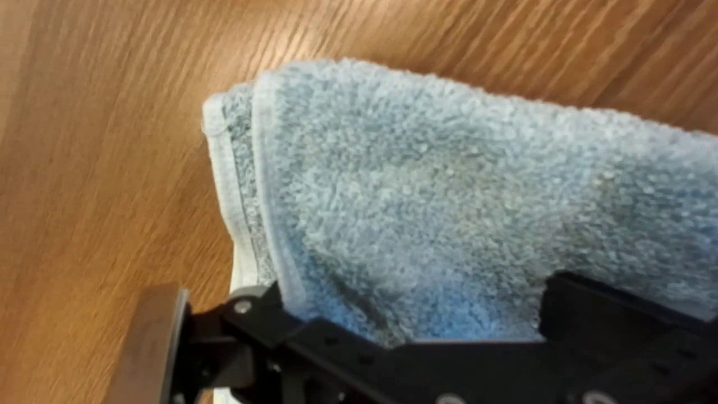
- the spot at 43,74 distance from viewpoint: 15.8 cm
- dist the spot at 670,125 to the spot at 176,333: 13.8 cm
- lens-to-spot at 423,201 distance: 12.3 cm
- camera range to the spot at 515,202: 11.8 cm
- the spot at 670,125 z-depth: 11.2 cm
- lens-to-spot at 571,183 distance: 11.2 cm
